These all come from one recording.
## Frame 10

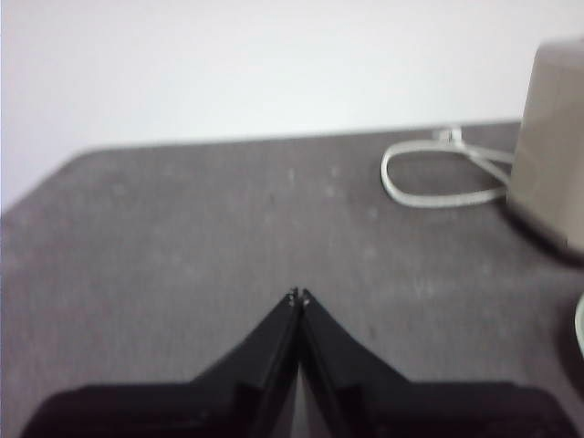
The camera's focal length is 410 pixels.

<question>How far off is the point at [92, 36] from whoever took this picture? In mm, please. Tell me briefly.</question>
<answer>The depth is 683 mm.</answer>
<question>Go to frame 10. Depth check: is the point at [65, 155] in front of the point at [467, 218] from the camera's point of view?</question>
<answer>nope</answer>
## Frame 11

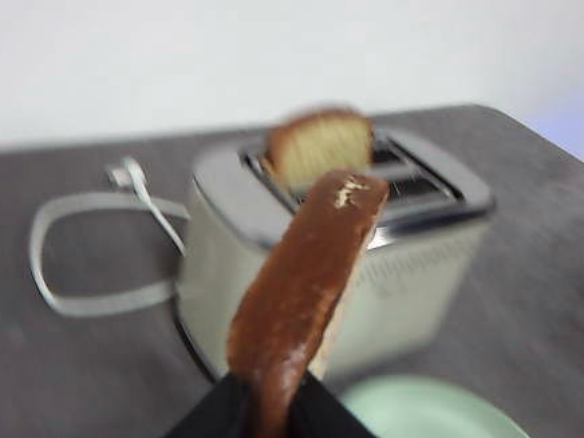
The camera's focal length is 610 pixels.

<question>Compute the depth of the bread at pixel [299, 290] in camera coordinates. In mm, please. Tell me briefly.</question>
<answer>Approximately 116 mm.</answer>
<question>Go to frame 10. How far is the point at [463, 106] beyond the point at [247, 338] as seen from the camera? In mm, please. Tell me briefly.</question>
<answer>686 mm, approximately.</answer>
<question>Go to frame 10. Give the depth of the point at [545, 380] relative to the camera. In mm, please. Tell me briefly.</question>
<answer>Somewhere near 266 mm.</answer>
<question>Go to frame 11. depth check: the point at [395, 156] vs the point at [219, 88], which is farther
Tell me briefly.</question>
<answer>The point at [219, 88] is further.</answer>
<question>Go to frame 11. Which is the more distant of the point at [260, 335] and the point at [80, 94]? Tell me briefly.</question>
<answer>The more distant is the point at [80, 94].</answer>
